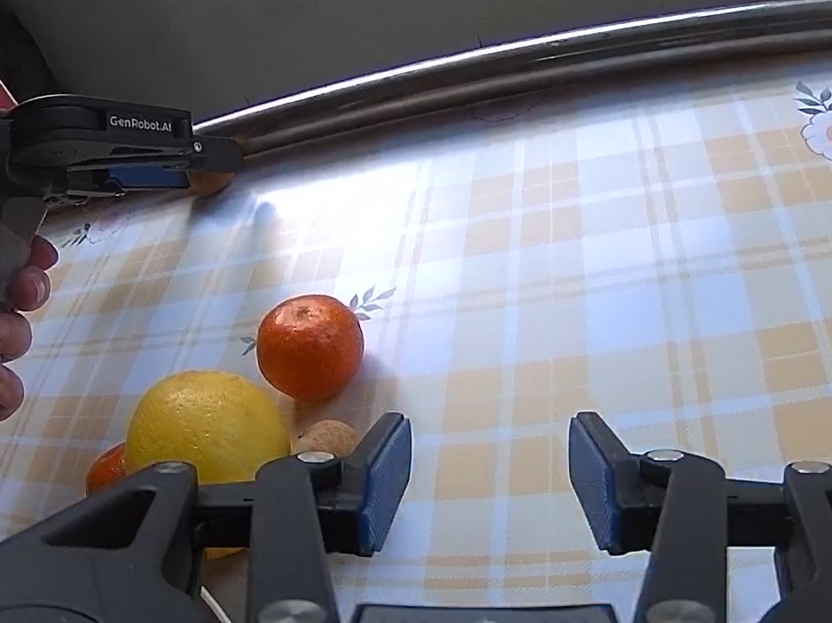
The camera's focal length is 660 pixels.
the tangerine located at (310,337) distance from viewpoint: 8.5 in
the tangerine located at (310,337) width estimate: 1.5 in
